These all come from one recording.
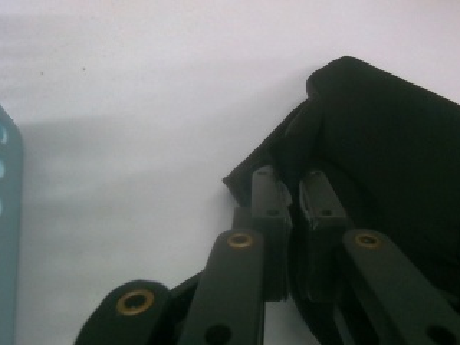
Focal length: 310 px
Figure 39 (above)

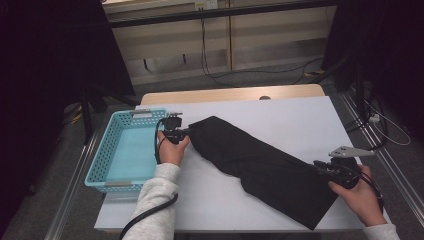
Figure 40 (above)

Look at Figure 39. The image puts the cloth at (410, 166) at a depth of 17.2cm.
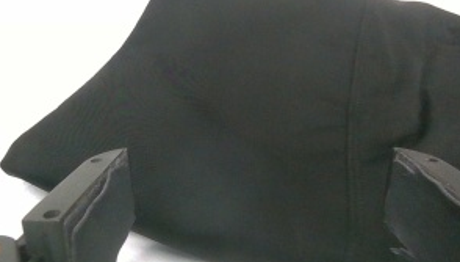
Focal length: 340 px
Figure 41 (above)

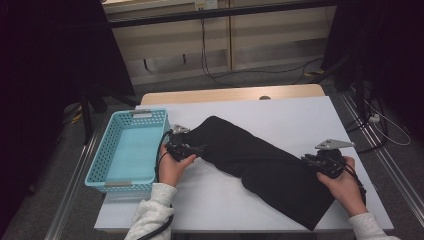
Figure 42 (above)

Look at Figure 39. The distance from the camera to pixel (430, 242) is 15.3cm.
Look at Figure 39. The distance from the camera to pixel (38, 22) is 18.3cm.
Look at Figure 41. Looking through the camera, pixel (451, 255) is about 7.3cm away.
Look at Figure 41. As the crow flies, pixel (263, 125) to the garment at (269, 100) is 1.6cm.
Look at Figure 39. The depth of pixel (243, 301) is 5.5cm.
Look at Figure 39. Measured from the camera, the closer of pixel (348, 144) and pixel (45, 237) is pixel (45, 237).
